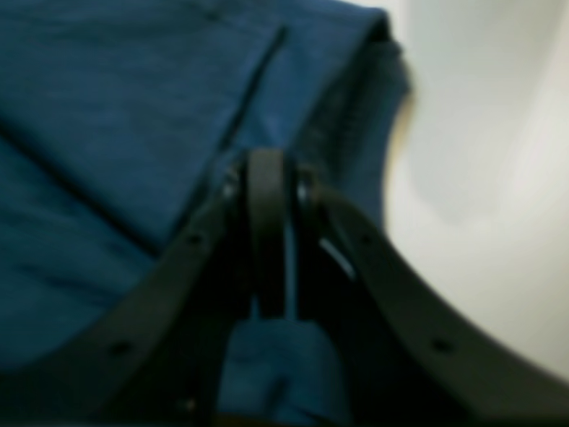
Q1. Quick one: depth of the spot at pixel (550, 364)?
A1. Roughly 187mm from the viewpoint.

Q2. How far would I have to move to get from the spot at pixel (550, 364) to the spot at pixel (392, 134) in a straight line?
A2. Roughly 135mm in a straight line.

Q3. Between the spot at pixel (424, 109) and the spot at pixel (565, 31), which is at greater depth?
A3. The spot at pixel (565, 31), by depth.

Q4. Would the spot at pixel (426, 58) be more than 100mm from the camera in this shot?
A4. yes

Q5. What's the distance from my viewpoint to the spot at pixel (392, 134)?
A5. Around 210mm.

